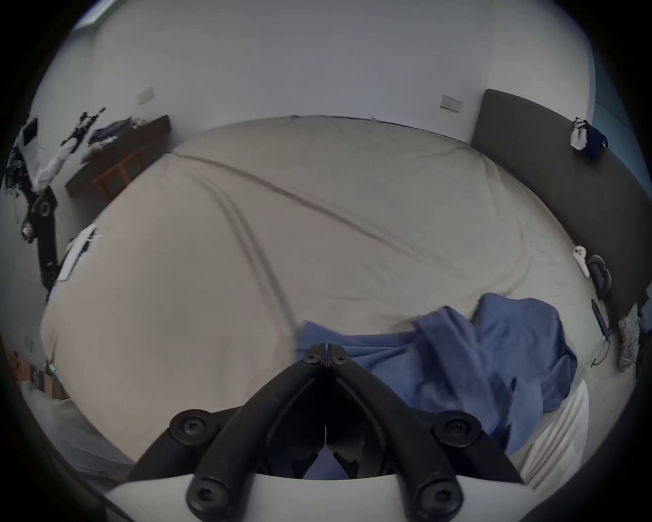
Question: So how far away from us is pixel <370, 271> in this picture?
Options: 38.2 centimeters | 20.9 centimeters | 11.5 centimeters
Answer: 20.9 centimeters

Question: So how far away from us is pixel <313, 207> in this picture?
Options: 62.3 centimeters | 28.3 centimeters
Answer: 28.3 centimeters

Question: So how far away from us is pixel <222, 274> in this picture?
Options: 116.6 centimeters | 20.2 centimeters | 65.0 centimeters | 36.3 centimeters
Answer: 20.2 centimeters

Question: So how far away from us is pixel <237, 369> in this picture?
Options: 13.9 centimeters | 22.6 centimeters
Answer: 13.9 centimeters

Question: So how far away from us is pixel <224, 139> in this picture?
Options: 14.6 centimeters | 61.0 centimeters | 7.1 centimeters | 29.9 centimeters
Answer: 61.0 centimeters

Question: So how far away from us is pixel <253, 288> in this picture?
Options: 4.8 centimeters | 2.4 centimeters | 9.6 centimeters | 19.2 centimeters
Answer: 19.2 centimeters

Question: I'd like the distance from the camera to pixel <197, 173>.
Options: 39.2 centimeters | 8.9 centimeters | 18.7 centimeters | 82.3 centimeters
Answer: 39.2 centimeters

Question: Work out how far pixel <224, 139> is from pixel <237, 369>.
Options: 149.4 centimeters | 82.4 centimeters | 45.4 centimeters
Answer: 82.4 centimeters

